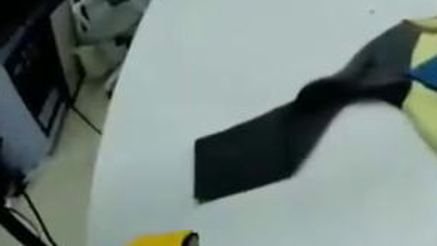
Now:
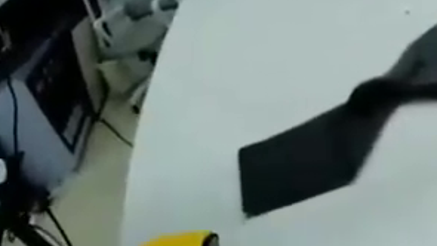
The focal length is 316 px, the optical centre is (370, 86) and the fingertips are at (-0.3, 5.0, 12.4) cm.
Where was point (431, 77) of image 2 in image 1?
[380, 79]
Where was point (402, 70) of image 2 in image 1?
[352, 70]
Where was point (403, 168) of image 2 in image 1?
[345, 165]
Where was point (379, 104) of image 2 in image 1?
[327, 103]
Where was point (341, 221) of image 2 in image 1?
[282, 212]
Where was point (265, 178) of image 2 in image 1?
[217, 168]
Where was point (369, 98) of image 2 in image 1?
[317, 97]
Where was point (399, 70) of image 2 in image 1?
[349, 70]
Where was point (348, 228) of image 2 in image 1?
[288, 219]
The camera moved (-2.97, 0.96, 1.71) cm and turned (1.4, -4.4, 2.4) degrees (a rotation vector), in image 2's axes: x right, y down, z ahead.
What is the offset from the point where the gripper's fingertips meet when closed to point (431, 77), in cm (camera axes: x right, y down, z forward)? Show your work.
Same point in image 1: (380, 79)
Lens distortion: small
With the camera's turn undone = (380, 79) rotated by (-1.4, 4.4, -2.4) degrees = (404, 86)
Shift in x = 404 - 431 = -27 px
Pixels from centre = 404 - 370 = 34 px
Depth = (focal length · move right - pixels from centre · move ahead) / shift = (316 · (-2.97) - 34 · 1.71) / (-27) = (-938.52 - 58.14) / (-27) = -996.66 / (-27) = 36.9 cm
Right of the camera ≈ 7.3 cm
Down from the camera ≈ -1.0 cm
From the fingertips = (right, down, depth) - fingertips = (7.3, -1.0, 36.9) - (-0.3, 5.0, 12.4) = (7.6, -6.0, 24.5) cm
Would the fingertips close on that exact spot? no
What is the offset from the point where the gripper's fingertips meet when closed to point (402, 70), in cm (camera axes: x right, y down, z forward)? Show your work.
Same point in image 1: (352, 70)
Lens distortion: small
With the camera's turn undone = (352, 70) rotated by (-1.4, 4.4, -2.4) degrees = (376, 78)
Shift in x = 376 - 402 = -26 px
Pixels from centre = 376 - 370 = 6 px
Depth = (focal length · move right - pixels from centre · move ahead) / shift = (316 · (-2.97) - 6 · 1.71) / (-26) = (-938.52 - 10.26) / (-26) = -948.78 / (-26) = 36.5 cm
Right of the camera = (x - centre x) · depth / focal length = (402 - 370) · 36.5 / 316 = 3.7 cm
Down from the camera = (y - centre y) · depth / focal length = (70 - 86) · 36.5 / 316 = -1.8 cm
From the fingertips = (right, down, depth) - fingertips = (3.7, -1.8, 36.5) - (-0.3, 5.0, 12.4) = (4.0, -6.8, 24.1) cm
Would the fingertips close on that exact spot? no
